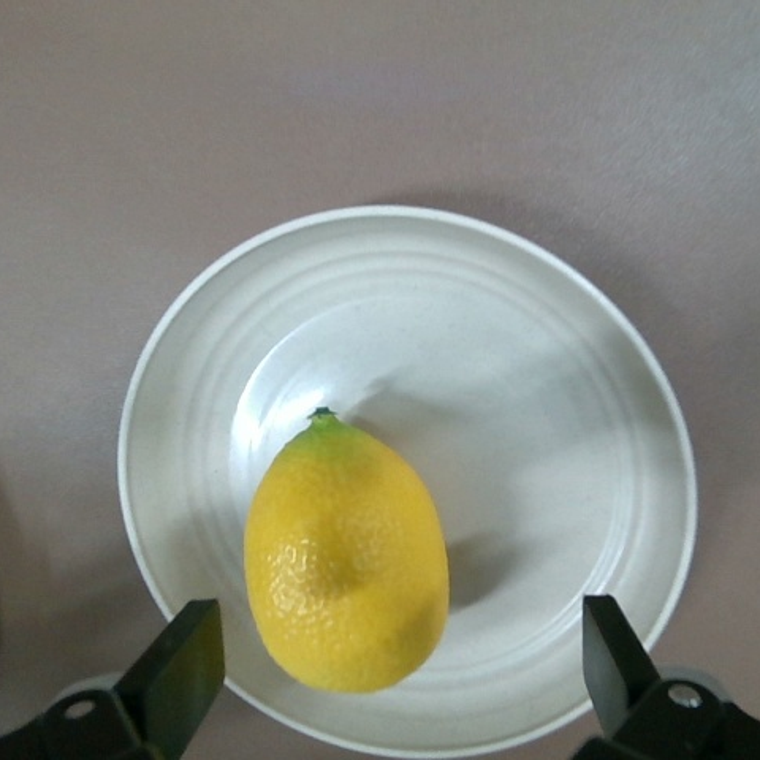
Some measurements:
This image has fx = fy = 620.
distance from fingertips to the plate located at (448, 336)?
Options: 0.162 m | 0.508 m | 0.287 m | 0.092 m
0.092 m
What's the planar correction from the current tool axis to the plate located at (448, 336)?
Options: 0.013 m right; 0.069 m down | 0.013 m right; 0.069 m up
0.013 m right; 0.069 m up
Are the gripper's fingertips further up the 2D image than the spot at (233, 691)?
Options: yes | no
yes
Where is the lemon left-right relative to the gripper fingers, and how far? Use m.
0.018 m left
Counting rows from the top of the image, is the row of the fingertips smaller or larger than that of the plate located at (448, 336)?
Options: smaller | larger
larger
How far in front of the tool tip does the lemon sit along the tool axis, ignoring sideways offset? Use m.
0.011 m
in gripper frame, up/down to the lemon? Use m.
0.014 m up
